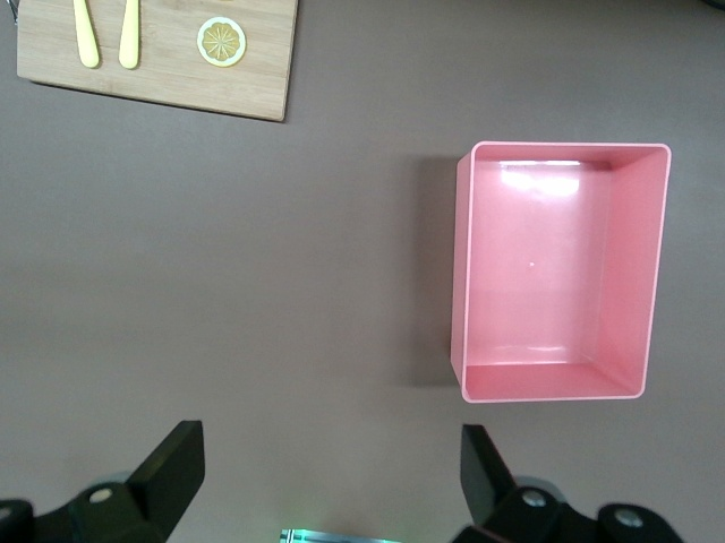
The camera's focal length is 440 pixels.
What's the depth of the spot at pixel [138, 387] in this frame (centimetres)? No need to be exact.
~63 centimetres.
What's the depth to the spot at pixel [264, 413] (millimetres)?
~650 millimetres.
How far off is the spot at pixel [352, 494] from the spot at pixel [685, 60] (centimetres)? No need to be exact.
~79 centimetres.
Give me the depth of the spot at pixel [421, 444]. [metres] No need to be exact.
~0.67 metres.
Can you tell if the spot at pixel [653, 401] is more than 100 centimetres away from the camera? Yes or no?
No.
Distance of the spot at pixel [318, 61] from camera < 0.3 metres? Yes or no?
No.
